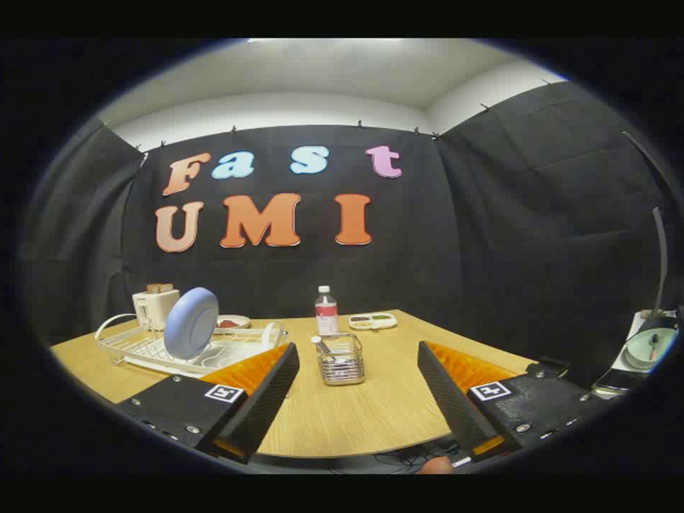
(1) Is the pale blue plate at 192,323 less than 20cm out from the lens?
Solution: nope
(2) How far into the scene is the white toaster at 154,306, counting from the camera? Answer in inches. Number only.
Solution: 21.7
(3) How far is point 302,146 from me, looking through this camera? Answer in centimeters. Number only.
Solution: 97.8
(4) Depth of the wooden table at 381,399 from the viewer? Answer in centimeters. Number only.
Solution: 27.8
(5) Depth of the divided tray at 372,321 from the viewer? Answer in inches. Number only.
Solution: 27.7
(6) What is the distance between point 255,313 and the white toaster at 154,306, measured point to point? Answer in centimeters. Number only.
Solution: 42.2
